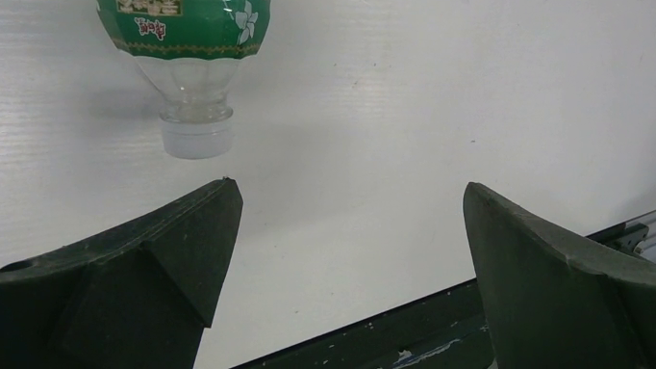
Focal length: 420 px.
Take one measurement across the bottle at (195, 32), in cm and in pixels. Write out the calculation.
True span: about 5.7 cm
Edges: (108, 32), (265, 32)
Span in pixels = 265 - 108 = 157 px
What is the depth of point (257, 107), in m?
0.233
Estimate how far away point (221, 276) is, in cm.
13.2
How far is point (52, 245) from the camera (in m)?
0.202
